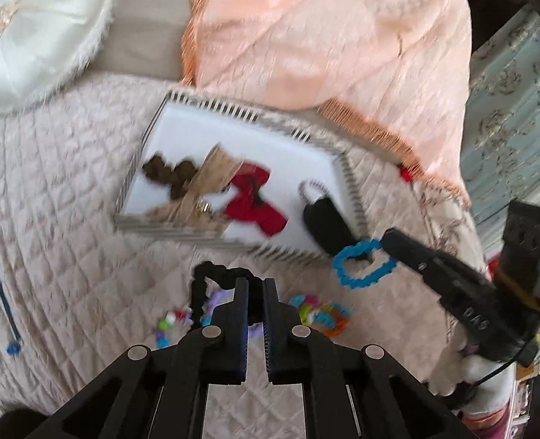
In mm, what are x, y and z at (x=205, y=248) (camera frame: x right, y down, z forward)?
(-70, 31, 252)

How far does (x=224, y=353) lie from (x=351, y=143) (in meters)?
0.575

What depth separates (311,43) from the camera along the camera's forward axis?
35.2 centimetres

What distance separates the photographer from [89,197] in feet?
0.708

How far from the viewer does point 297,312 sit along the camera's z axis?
9.3 cm

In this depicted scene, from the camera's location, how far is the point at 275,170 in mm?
359

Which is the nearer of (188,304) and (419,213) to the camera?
(188,304)

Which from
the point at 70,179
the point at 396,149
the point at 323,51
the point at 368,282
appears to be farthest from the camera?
the point at 396,149

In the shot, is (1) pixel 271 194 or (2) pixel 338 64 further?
(2) pixel 338 64

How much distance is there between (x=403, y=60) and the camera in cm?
37.3

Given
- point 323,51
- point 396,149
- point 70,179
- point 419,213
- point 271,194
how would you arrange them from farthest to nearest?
point 419,213 → point 396,149 → point 323,51 → point 271,194 → point 70,179

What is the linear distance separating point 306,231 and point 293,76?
0.954 ft

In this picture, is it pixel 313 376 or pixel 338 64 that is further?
pixel 338 64

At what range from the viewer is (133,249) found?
0.215m

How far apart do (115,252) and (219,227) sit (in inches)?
4.72

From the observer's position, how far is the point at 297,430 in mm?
188

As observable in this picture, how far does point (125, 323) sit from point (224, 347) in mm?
163

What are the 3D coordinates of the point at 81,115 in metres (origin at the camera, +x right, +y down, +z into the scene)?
(-0.285, -0.166, 0.256)

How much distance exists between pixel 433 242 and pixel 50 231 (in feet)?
2.623

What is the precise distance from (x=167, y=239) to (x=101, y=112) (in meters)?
0.249

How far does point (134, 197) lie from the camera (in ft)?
0.794

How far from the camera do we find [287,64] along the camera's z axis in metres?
0.377

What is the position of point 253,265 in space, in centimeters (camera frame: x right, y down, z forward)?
(-1.9, 5.2, 26.9)
